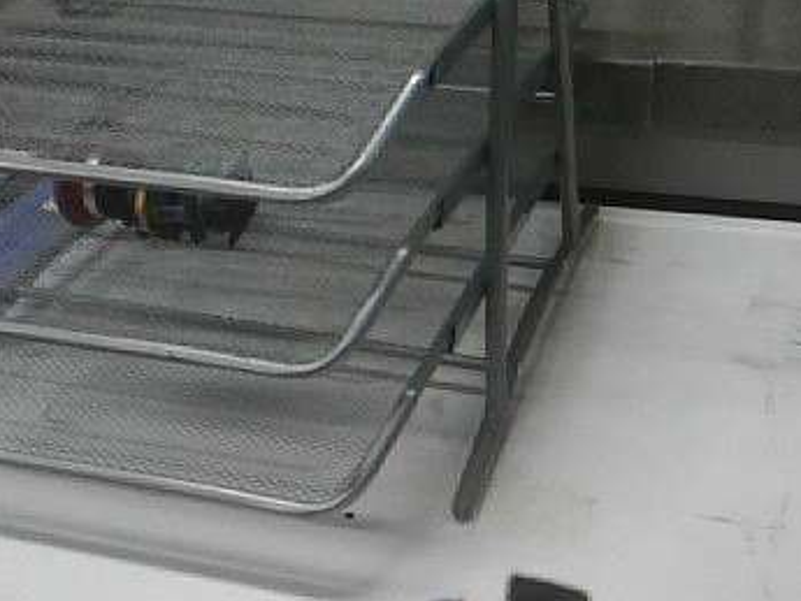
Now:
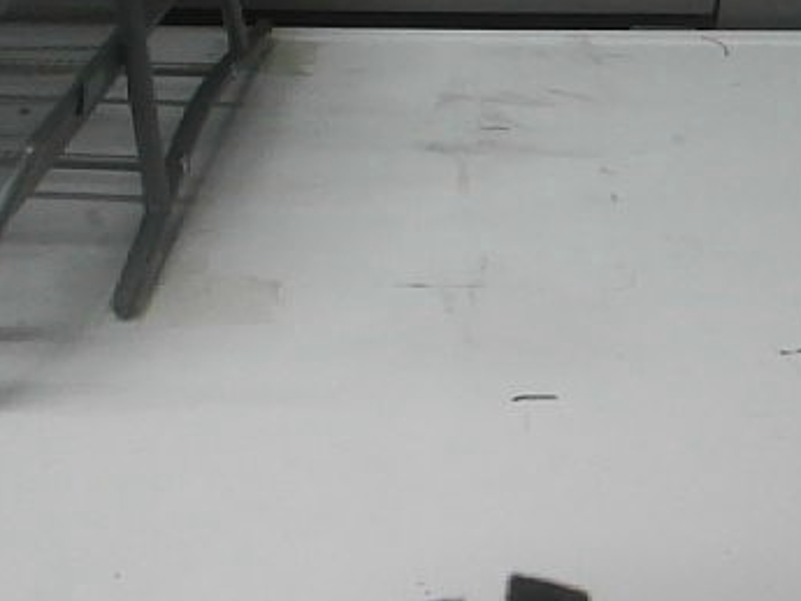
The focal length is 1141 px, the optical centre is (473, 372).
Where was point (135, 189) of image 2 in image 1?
[477, 383]
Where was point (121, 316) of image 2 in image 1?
[459, 519]
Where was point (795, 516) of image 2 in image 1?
out of view
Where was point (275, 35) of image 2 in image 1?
[601, 217]
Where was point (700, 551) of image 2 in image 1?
out of view
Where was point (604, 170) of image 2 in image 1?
out of view
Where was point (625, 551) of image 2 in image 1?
out of view
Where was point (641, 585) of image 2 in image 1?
out of view
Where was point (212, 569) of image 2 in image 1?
out of view
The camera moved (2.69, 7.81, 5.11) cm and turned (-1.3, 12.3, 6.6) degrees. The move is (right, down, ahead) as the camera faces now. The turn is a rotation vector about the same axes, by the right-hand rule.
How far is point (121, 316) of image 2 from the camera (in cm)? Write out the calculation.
Same point in image 1: (459, 519)
Lens distortion: small
Corrected for the turn = (459, 519) rotated by (1.3, -12.3, -6.6) degrees = (227, 511)
Shift in y = 511 − 316 = 195 px
Pixels from centre = 511 − 372 = 139 px
Depth = (focal length × move down − pixels from centre × move ahead) ÷ shift = (1141 × 7.81 − 139 × 5.11) ÷ 195 = (8911.21 − 710.29) ÷ 195 = 8200.92 ÷ 195 = 42.1 cm
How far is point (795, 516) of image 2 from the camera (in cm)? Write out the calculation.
Same point in image 1: out of view, so can't triangulate
Depth by eye ≈ 33.9 cm
